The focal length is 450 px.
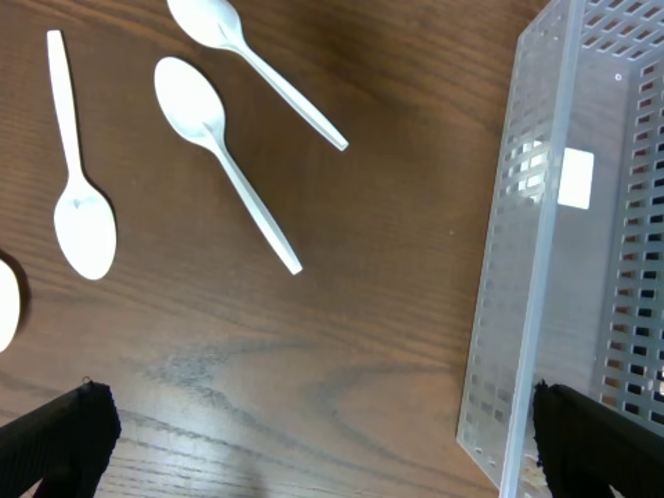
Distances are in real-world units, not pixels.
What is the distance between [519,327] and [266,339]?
0.532ft

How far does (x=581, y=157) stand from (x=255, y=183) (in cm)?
25.4

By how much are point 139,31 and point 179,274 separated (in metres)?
0.171

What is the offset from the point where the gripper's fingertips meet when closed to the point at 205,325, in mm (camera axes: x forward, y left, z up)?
(209, 83, -18)

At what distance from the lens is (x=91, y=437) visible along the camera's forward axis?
8.6cm

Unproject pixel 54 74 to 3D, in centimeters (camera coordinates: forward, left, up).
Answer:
(29.5, 18.7, 11.8)

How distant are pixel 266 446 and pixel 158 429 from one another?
73mm

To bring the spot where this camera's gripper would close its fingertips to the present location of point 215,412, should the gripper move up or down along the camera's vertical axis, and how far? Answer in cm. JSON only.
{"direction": "down", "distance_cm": 7.8}

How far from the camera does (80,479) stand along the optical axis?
8.3 cm

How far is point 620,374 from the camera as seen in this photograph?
0.327 metres

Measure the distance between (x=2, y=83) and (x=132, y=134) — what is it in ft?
0.294

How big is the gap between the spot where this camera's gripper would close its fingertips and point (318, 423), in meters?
0.236

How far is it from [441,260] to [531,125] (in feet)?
0.359

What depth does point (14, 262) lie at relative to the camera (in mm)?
286

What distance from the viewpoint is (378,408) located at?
0.321 meters

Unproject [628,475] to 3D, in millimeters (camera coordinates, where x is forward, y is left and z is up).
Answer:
(68, -45, -34)

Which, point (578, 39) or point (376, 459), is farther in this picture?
point (376, 459)

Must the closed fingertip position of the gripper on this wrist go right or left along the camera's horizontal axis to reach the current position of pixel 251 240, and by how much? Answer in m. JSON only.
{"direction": "left", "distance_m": 0.053}

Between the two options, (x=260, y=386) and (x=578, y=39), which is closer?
(x=578, y=39)

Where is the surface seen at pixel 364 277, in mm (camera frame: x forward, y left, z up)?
(324, -23, -20)

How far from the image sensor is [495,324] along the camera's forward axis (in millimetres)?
301

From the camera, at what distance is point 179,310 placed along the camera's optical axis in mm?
302

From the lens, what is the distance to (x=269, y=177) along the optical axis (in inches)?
12.44

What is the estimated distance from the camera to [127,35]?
30.5cm

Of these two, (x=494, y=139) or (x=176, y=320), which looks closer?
(x=176, y=320)
